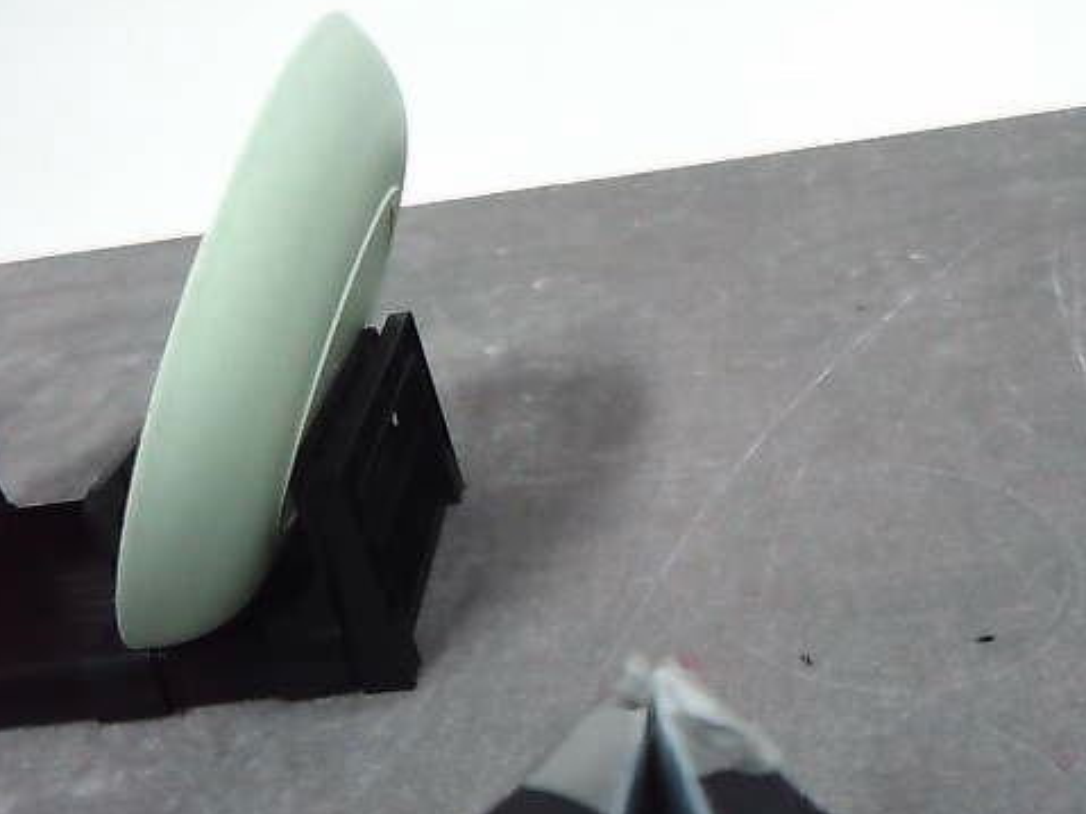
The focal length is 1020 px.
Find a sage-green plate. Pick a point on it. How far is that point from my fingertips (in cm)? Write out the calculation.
Where the fingertips would meet: pixel (651, 692), depth ≈ 13.4 cm
Sage-green plate: pixel (289, 261), depth ≈ 24.0 cm
Ahead = object depth - fingertip depth = 24.0 - 13.4 = 10.6 cm
Right of the fingertips ≈ -8.5 cm
Down from the fingertips ≈ -8.1 cm
Straight-line distance = √(ahead² + right² + down²) = √(10.6² + (-8.5)² + (-8.1)²) = 15.8 cm
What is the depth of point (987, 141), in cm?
68.5
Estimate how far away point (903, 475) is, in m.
0.374
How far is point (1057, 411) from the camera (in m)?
0.394
